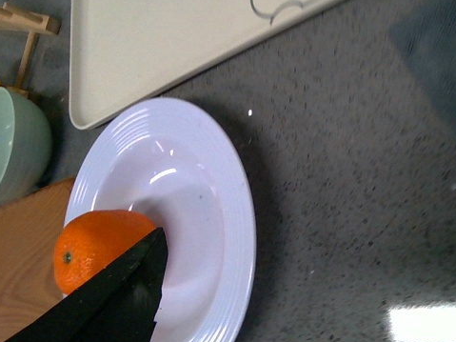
1. Distance from the end of the fingers to the plate at pixel (164, 162), please. Use cm. No need to be exact. Format: JSON
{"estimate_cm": 24}
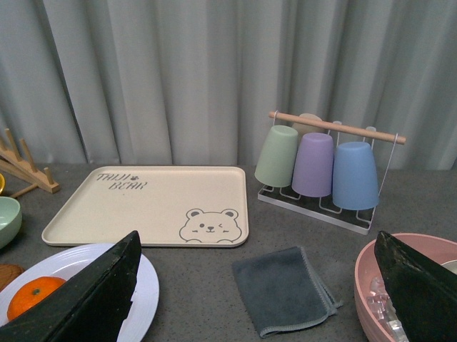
2. Distance from the end of the fingers to the plate at pixel (64, 263), please. Use cm. No need to be exact. Format: JSON
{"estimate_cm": 44}
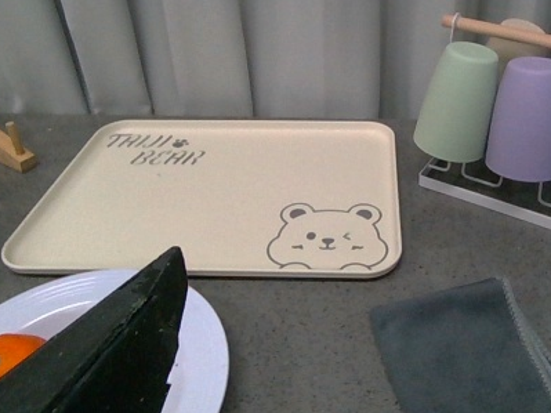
3. Distance from the end of the fingers to the plate at pixel (40, 311), please. Use cm. No need to be exact. Format: JSON
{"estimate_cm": 44}
